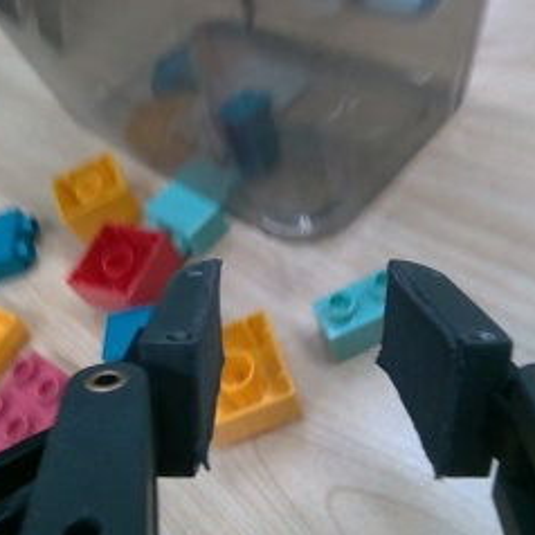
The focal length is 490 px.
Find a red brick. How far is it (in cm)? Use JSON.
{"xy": [122, 261], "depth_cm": 19.7}
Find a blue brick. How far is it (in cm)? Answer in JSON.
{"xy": [7, 243], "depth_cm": 22.2}
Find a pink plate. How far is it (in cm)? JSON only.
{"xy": [12, 403], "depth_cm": 17.9}
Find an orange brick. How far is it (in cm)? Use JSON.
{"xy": [252, 376], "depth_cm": 14.9}
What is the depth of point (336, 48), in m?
0.127
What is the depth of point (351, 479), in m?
0.147
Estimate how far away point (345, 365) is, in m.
0.167
